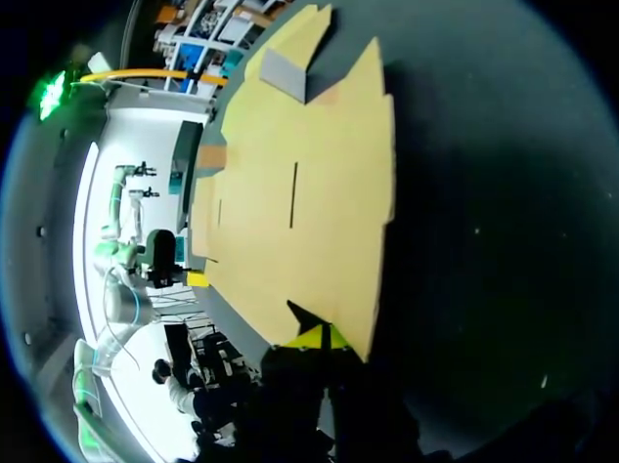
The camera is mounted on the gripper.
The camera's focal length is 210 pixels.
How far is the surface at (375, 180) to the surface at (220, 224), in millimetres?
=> 230
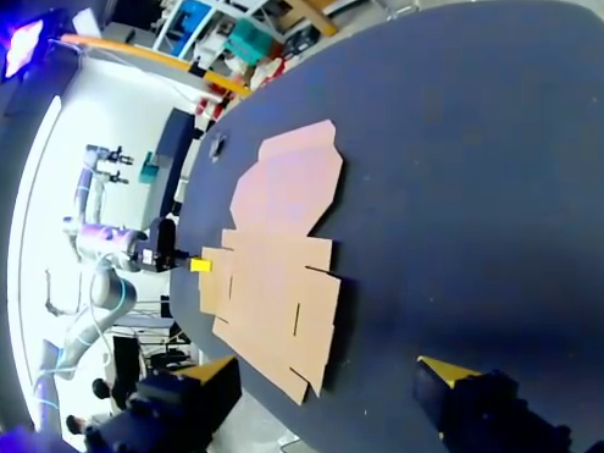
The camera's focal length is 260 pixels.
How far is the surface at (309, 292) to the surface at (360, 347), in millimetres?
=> 97
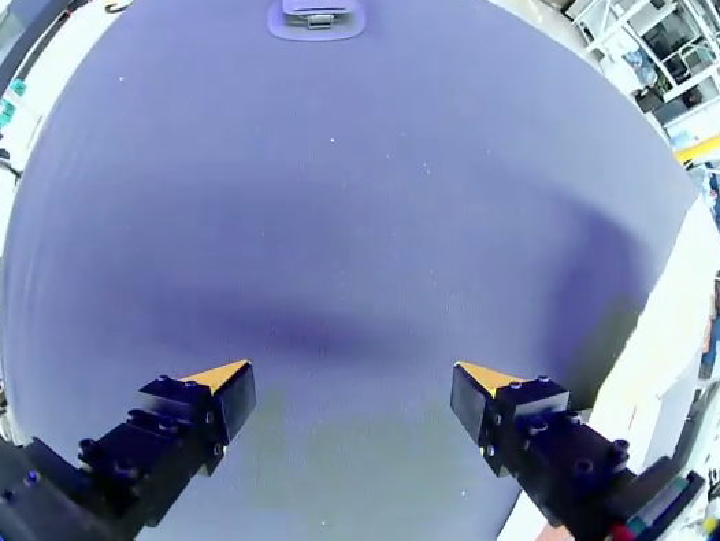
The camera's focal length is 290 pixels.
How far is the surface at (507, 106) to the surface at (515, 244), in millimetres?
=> 121
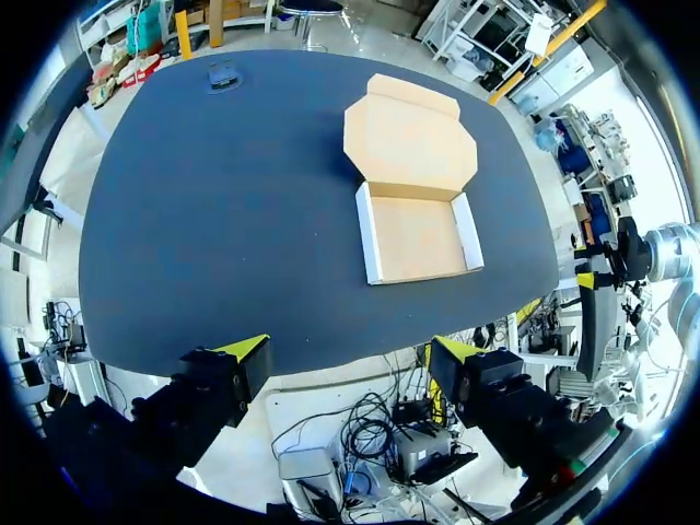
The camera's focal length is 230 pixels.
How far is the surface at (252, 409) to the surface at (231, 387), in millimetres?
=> 1063
